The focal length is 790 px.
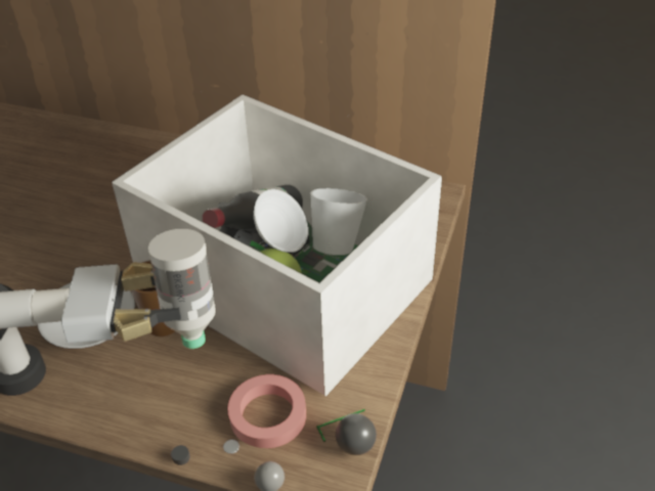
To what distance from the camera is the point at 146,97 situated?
164.5 centimetres

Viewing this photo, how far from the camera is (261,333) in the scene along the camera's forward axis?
3.907ft

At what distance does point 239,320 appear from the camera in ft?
3.966

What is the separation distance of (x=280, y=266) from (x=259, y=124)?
39.9 centimetres

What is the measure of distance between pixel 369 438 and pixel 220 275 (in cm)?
31.8

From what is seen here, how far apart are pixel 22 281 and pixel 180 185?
1.075ft

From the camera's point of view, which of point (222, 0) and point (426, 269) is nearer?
point (426, 269)

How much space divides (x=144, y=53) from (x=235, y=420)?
80.6cm

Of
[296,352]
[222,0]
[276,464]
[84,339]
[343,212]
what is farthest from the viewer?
[222,0]

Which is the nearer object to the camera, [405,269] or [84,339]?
[84,339]

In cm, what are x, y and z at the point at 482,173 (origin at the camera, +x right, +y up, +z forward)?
(50.9, 23.7, 261.1)

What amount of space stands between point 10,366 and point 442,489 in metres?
1.013

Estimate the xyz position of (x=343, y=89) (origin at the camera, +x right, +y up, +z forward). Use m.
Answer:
(0.030, 0.290, 1.478)

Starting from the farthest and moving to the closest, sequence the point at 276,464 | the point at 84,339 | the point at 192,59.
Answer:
the point at 192,59, the point at 276,464, the point at 84,339

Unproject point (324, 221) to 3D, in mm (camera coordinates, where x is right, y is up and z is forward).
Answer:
(-4, 38, 1246)

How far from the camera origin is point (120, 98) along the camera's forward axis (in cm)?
167.0

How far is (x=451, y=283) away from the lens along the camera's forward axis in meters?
1.722

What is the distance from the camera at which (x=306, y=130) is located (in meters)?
1.314

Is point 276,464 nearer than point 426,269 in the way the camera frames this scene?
Yes

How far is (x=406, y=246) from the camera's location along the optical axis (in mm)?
1201

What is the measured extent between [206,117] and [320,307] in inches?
28.22

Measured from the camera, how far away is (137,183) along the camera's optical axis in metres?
1.239

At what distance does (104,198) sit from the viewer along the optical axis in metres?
1.530
